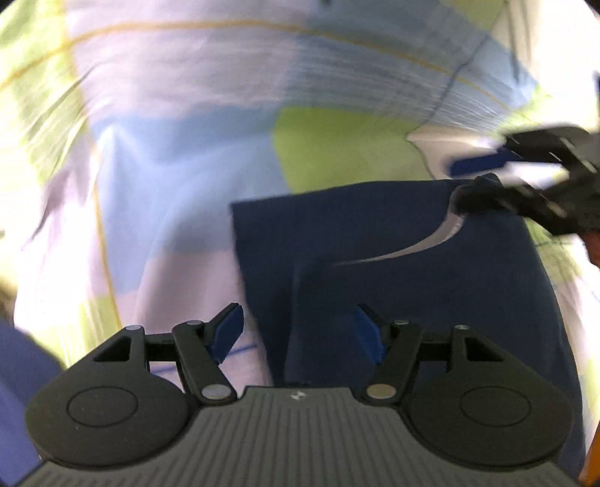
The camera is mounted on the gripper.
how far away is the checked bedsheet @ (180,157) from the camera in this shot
178 millimetres or so.

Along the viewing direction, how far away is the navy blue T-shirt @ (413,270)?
Approximately 187 millimetres.

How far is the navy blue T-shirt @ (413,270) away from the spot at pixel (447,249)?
Estimated: 43 millimetres.

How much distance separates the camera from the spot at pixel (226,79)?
Maybe 187 millimetres.

